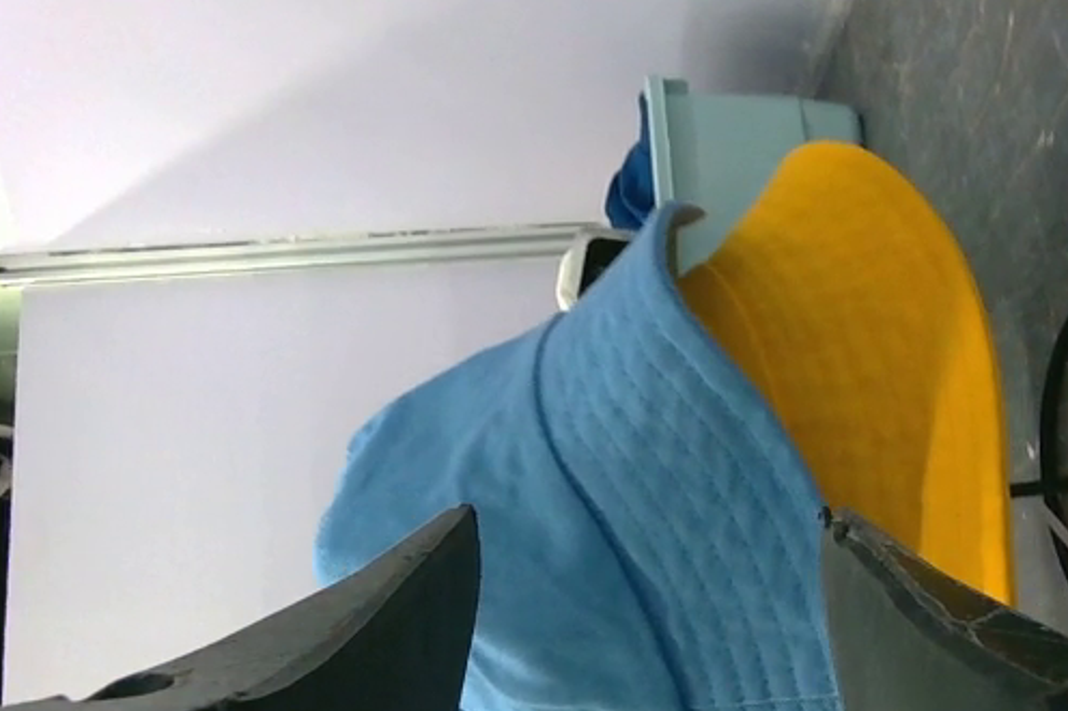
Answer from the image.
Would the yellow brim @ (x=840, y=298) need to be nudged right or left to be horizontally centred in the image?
Left
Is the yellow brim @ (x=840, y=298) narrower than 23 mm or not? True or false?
False
